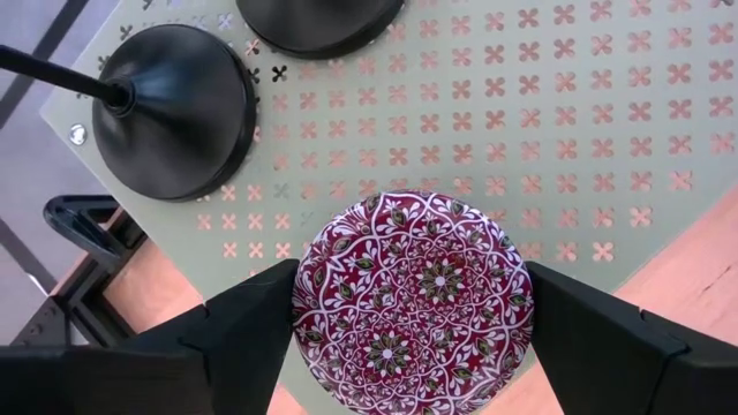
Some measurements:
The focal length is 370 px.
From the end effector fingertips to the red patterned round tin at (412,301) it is 0.7 inches.
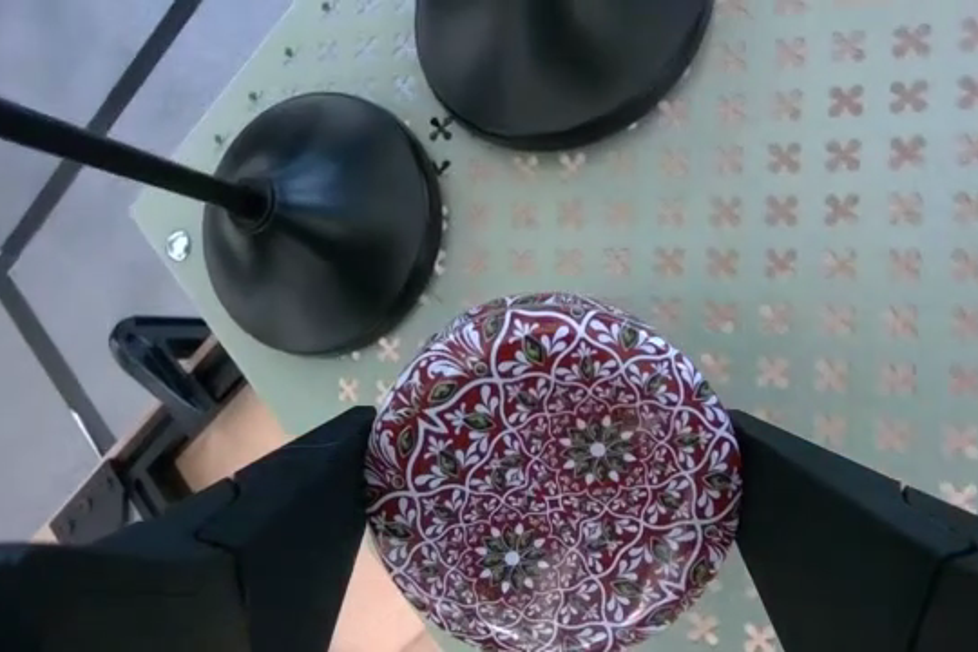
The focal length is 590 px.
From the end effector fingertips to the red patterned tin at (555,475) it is 0.7 inches.
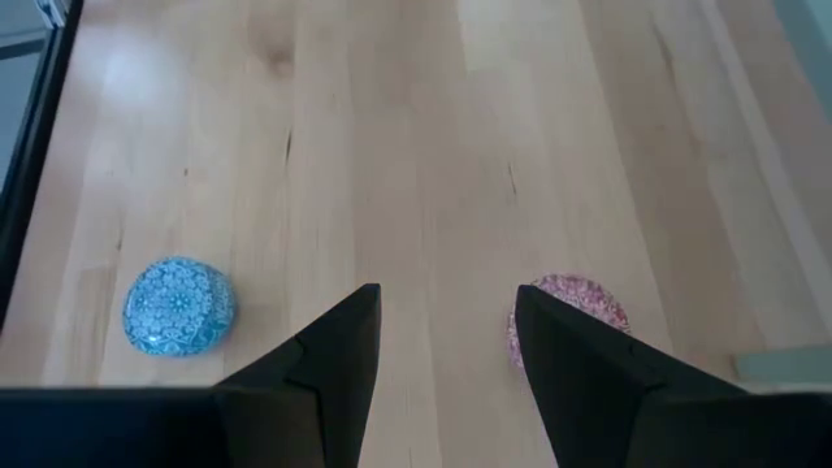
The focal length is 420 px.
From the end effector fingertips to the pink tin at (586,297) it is 5.4 inches.
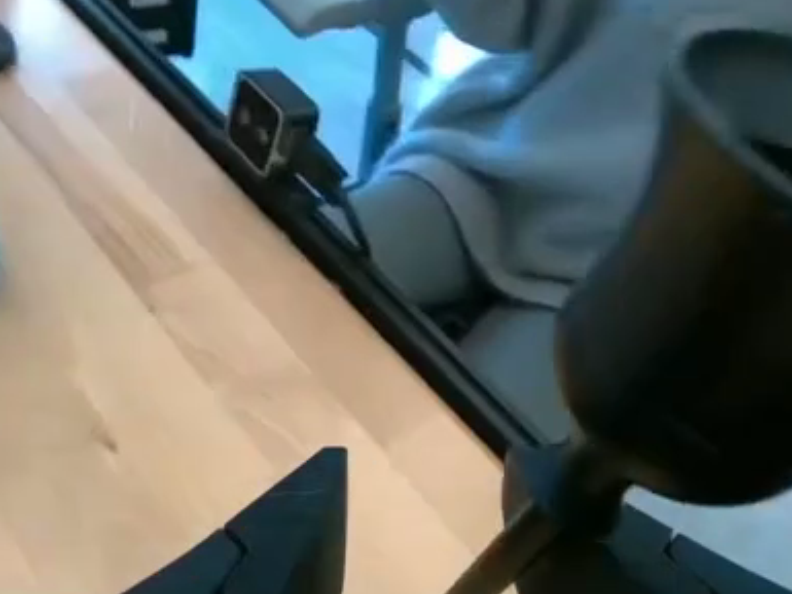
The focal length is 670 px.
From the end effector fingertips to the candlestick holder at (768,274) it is 2.7 inches.
